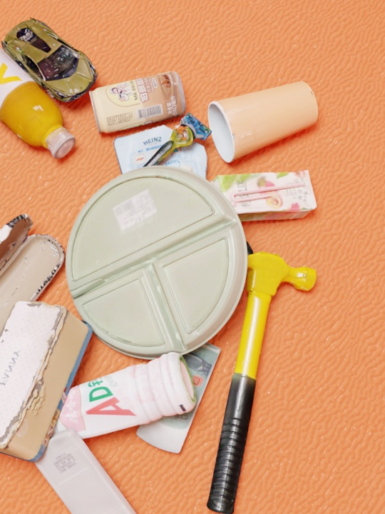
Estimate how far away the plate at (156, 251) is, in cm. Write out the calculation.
Opposite edges: (156, 165), (156, 357)
Real size across the view ≈ 22.3 cm
Size in the image = 357 - 165 = 192 px
Focal length ≈ 650 px
Distance = focal length × real size / size in the image = 650 × 22.3 / 192 = 75.5 cm
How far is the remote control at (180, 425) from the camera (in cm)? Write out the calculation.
Opposite edges: (208, 343), (162, 450)
Real size across the view ≈ 13.7 cm
Size in the image = √((208 - 162)² + (450 - 343)²) = 116 px
Distance = focal length × real size / size in the image = 650 × 13.7 / 116 = 76.8 cm
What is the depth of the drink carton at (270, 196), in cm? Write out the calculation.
Opposite edges: (212, 183), (310, 178)
Real size across the view ≈ 11.9 cm
Size in the image = √((310 - 212)² + (183 - 178)²) = 98 px
Distance = focal length × real size / size in the image = 650 × 11.9 / 98 = 78.9 cm
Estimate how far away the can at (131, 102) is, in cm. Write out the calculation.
Opposite edges: (93, 113), (184, 92)
Real size across the view ≈ 11.9 cm
Size in the image = √((184 - 93)² + (113 - 92)²) = 93 px
Distance = focal length × real size / size in the image = 650 × 11.9 / 93 = 83.2 cm
